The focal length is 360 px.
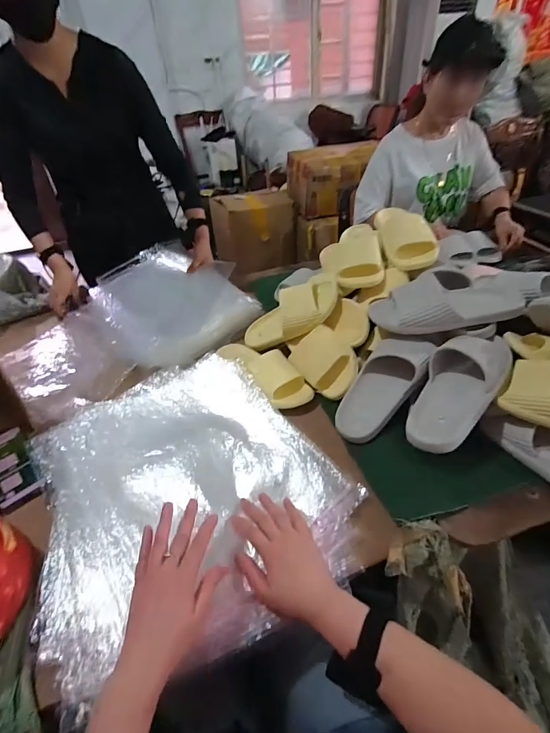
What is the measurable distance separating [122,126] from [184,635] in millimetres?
1293

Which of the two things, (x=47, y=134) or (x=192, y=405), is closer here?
(x=192, y=405)

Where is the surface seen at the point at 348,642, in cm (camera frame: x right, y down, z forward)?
(8.1, 30.4, 39.3)

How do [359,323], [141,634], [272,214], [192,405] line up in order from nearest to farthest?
[141,634] → [192,405] → [359,323] → [272,214]

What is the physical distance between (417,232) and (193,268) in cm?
63.1

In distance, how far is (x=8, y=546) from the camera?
1.506 feet

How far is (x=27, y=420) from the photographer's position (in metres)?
0.68

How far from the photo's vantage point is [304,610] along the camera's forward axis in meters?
0.43

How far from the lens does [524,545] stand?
135.8 centimetres

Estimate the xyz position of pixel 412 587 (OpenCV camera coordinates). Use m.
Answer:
(0.195, 0.313, 0.505)

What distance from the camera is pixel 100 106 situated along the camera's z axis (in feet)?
3.39

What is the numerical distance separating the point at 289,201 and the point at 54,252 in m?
1.90

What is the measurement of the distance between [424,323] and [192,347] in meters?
0.51

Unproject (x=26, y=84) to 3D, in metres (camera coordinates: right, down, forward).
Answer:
(-0.660, -0.748, 0.948)

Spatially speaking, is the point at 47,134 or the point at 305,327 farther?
the point at 47,134

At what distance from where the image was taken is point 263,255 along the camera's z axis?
269.7 cm

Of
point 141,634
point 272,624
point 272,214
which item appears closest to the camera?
point 141,634

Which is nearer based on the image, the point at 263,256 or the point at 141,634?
the point at 141,634

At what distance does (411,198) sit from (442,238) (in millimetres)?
215

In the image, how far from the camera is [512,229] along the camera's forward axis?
122.2cm

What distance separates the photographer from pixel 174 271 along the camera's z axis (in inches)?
42.09

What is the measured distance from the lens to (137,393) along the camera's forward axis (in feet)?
2.32

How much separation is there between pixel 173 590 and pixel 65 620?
0.502ft
